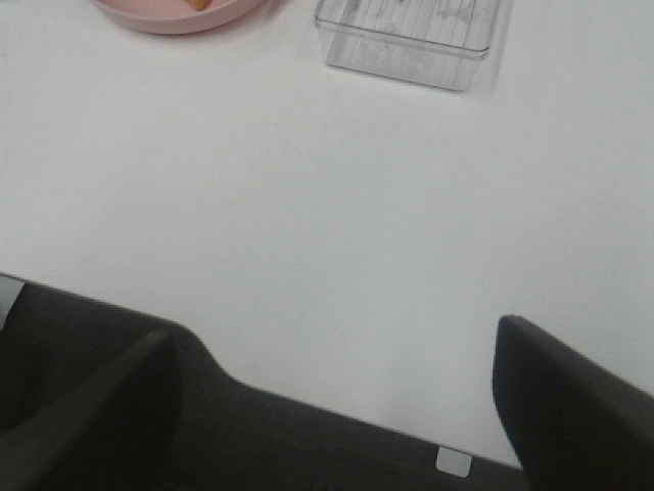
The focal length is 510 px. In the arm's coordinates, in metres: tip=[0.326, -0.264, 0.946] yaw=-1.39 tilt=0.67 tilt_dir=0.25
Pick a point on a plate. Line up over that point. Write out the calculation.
Plate: at (148, 15)
Spot straight below the gripper: (336, 378)
Gap right in the image ~ -0.163 m
Gap up in the image ~ 0.304 m
Image right, in the arm's axes = (cos(yaw), sin(yaw)) = (cos(-1.39), sin(-1.39)) = (0.180, -0.984)
Image up, in the arm's axes = (-sin(yaw), cos(yaw)) = (0.984, 0.180)
Move = gap right * image right + gap up * image up = -0.163 * (0.180, -0.984) + 0.304 * (0.984, 0.180) = (0.270, 0.215) m
Goal = tip + move = (0.326, -0.264) + (0.270, 0.215) = (0.596, -0.049) m
Length of the move = sqrt(0.270**2 + 0.215**2) = 0.345 m
Lined up already (within 0.02 m)? 0.345 >= 0.02, so no
